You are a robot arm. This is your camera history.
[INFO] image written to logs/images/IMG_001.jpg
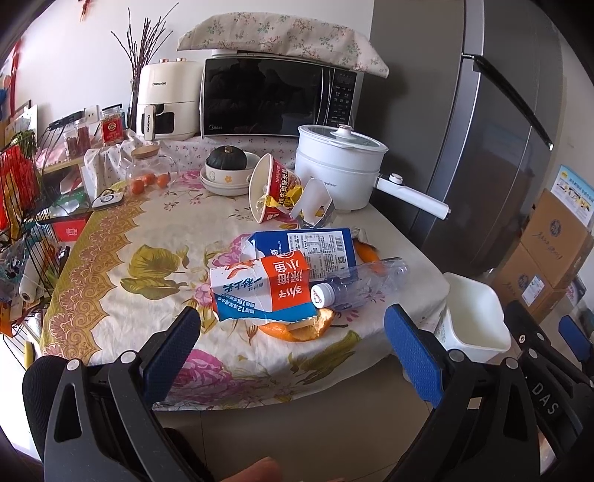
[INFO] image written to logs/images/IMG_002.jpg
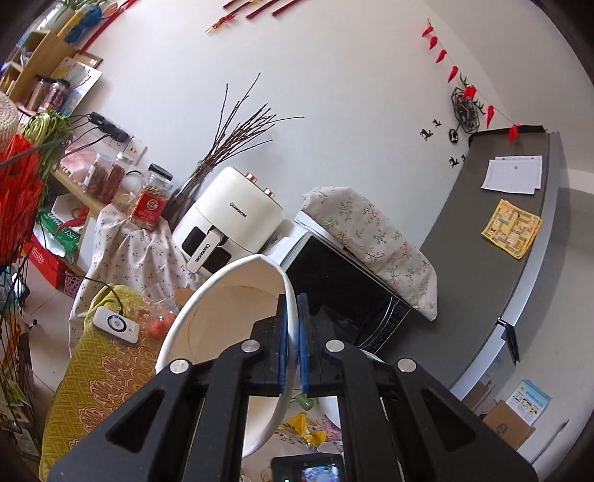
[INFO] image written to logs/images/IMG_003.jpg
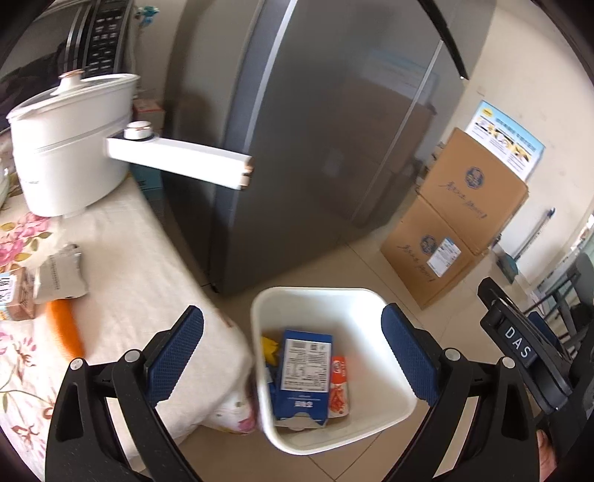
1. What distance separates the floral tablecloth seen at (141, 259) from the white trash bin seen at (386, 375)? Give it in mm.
397 millimetres.
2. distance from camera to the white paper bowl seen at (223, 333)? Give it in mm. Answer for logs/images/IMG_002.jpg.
134 millimetres.
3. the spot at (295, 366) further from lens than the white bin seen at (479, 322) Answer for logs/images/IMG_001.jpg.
No.
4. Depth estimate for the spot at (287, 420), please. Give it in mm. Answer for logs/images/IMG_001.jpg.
432 millimetres.
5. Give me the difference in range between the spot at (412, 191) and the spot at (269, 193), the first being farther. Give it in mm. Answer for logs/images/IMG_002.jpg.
293 millimetres.
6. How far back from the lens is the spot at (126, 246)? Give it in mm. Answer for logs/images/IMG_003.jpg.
228 millimetres.
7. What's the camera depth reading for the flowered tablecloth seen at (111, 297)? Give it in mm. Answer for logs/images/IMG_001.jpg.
280 millimetres.
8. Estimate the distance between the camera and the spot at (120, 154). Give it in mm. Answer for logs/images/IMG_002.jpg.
481 millimetres.
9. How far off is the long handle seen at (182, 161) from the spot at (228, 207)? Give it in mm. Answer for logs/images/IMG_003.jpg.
134 millimetres.
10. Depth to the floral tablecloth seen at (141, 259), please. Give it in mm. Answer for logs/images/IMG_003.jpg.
225 millimetres.
